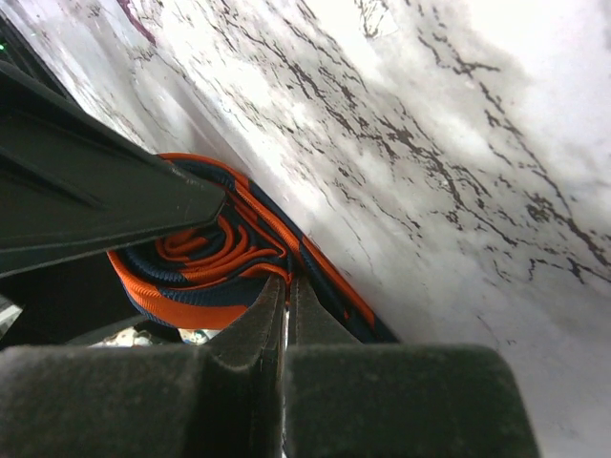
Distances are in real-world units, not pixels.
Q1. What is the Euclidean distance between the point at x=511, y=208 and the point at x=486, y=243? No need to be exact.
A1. 11 mm

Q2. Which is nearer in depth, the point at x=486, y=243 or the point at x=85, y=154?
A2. The point at x=486, y=243

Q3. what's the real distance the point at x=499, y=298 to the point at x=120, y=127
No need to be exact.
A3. 264 mm

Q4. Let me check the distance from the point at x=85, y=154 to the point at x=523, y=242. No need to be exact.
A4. 126 mm

